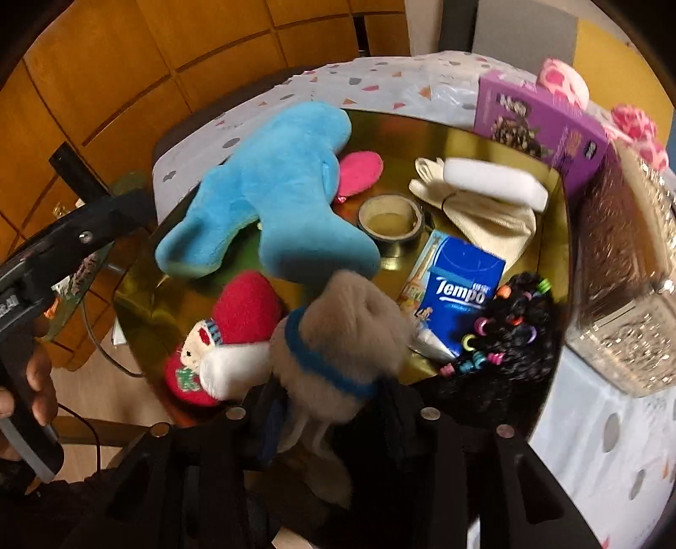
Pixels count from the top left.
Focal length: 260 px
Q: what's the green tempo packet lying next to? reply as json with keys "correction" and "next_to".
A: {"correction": "the tempo packet is blue, not green", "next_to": "a pile of black hair ties with colourful beads"}
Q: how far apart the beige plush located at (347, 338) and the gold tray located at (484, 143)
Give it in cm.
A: Straight line: 19.7 cm.
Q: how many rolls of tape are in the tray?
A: there is one roll of tape in the tray.
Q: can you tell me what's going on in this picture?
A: a gripper is over a gold tray holding plush toys, a roll of tape, a packet of tissues and other small items, on a table with a patterned white cloth.
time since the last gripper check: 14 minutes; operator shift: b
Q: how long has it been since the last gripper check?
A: it has been 14 minutes since the last gripper check.
